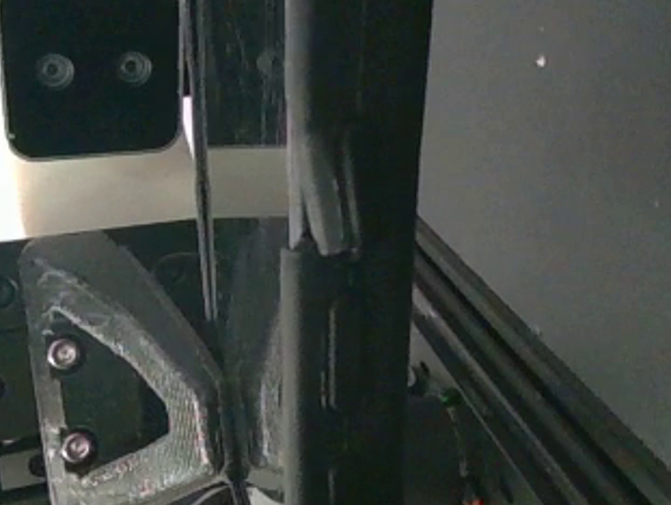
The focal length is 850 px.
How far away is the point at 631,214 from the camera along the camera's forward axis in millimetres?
293

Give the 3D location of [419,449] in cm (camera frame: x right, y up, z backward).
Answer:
(3.9, -9.1, -38.6)

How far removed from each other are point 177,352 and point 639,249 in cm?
19.5

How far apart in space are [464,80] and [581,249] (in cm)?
14.4

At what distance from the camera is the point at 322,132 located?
69 millimetres

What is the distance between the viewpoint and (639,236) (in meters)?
0.288

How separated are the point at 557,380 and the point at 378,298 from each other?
29.2 cm

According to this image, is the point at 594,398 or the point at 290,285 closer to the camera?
the point at 290,285

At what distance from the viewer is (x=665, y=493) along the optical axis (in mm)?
275

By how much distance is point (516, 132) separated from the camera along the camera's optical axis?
37.8 cm

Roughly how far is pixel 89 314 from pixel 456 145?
1.033 feet

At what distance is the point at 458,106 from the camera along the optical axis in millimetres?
444

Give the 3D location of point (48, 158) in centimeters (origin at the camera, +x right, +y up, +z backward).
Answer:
(-6.6, 2.2, -19.4)

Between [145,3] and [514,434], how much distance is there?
25.4cm

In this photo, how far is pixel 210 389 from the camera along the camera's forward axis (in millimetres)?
136

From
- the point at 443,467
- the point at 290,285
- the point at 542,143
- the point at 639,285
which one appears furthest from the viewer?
the point at 443,467

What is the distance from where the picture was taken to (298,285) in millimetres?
73

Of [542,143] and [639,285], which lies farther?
[542,143]

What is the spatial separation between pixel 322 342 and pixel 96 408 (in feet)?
0.381

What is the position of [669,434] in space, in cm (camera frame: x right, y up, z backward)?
(10.8, -5.9, -27.2)

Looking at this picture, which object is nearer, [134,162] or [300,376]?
[300,376]

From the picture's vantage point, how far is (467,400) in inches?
15.78

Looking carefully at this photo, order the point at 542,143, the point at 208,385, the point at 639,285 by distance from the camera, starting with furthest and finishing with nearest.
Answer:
the point at 542,143 → the point at 639,285 → the point at 208,385
